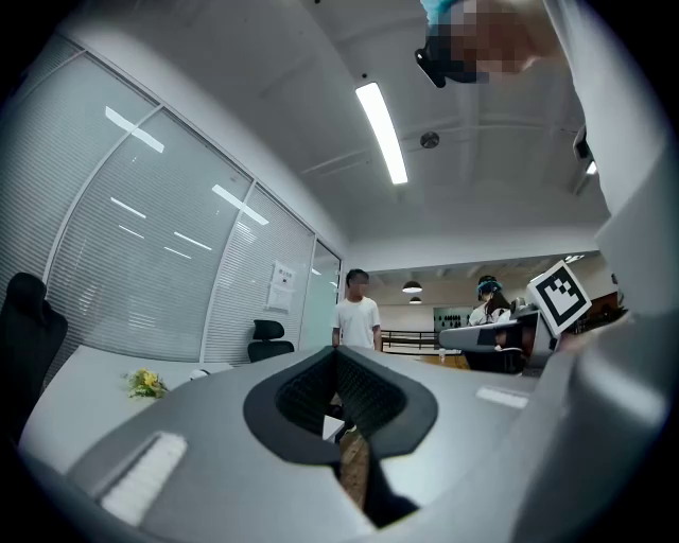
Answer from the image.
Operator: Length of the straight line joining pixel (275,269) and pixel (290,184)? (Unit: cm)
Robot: 112.4 cm.
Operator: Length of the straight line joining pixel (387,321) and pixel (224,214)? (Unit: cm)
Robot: 582.6 cm.
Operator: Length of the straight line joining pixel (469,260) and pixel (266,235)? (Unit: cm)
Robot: 293.4 cm.
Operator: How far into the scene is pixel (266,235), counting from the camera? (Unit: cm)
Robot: 151.7 cm.
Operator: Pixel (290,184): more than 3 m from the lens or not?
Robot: Nope.
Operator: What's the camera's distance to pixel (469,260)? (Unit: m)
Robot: 2.167 m.
